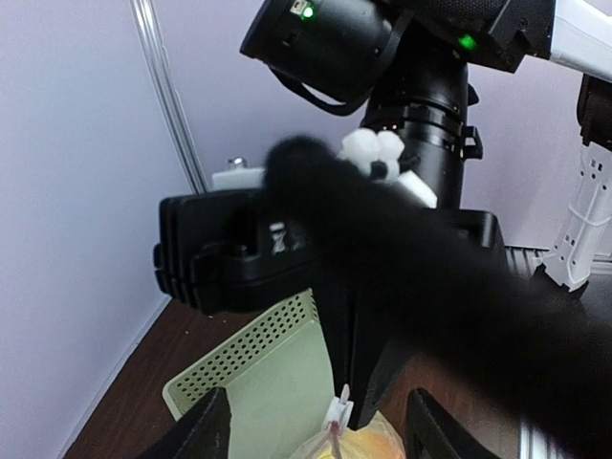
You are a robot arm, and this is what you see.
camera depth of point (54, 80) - 0.385 metres
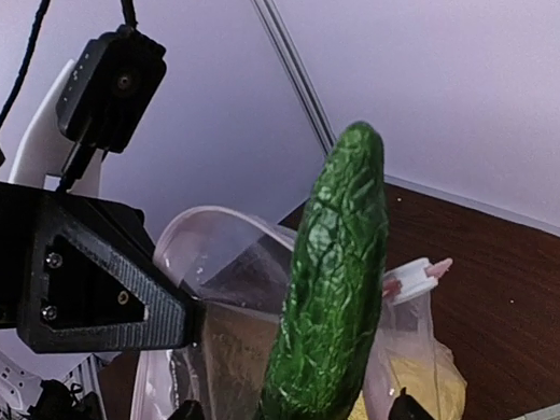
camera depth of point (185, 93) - 0.665 metres
